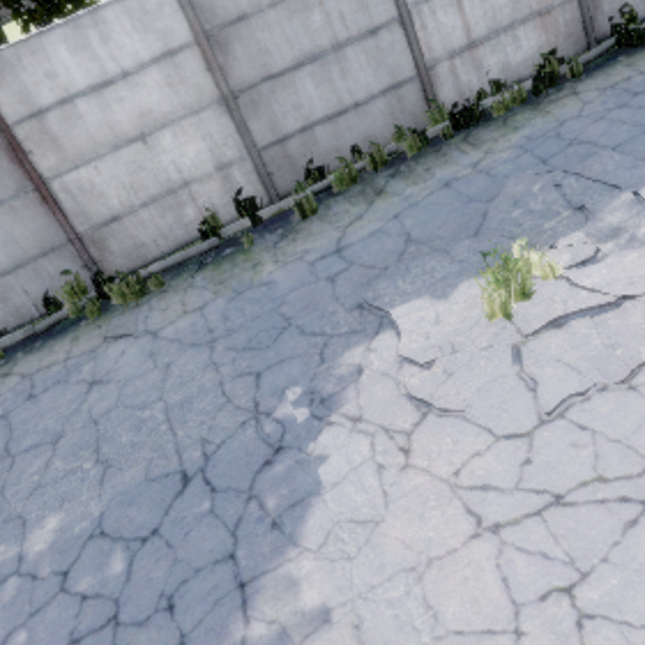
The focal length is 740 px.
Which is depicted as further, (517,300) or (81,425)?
(81,425)

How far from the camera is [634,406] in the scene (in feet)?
19.3

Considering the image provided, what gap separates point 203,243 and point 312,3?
381cm

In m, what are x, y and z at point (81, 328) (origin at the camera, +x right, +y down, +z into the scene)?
(-3.37, 0.00, 10.50)

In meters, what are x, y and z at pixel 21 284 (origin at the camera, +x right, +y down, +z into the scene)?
(-4.43, -0.63, 10.94)

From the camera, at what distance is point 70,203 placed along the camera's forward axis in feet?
34.3

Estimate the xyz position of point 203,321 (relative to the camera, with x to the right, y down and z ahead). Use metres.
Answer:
(-1.49, -0.08, 9.39)

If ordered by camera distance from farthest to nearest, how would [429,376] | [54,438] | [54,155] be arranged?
[54,155]
[54,438]
[429,376]

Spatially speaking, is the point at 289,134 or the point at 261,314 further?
the point at 289,134

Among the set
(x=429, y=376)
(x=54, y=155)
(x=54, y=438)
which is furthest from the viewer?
(x=54, y=155)

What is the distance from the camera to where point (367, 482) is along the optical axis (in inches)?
250

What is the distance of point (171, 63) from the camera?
978 cm

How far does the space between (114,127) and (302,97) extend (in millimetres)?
2759

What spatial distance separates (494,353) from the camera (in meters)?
6.89

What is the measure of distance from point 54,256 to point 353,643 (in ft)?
24.9

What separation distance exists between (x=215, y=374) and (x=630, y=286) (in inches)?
174

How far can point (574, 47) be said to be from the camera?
37.7 feet

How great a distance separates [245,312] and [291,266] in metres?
0.94

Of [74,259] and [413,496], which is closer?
[413,496]

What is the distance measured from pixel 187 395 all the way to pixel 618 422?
4.48m

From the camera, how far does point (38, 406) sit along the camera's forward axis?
929 centimetres

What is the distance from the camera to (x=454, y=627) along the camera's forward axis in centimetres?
514

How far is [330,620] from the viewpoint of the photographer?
18.2ft
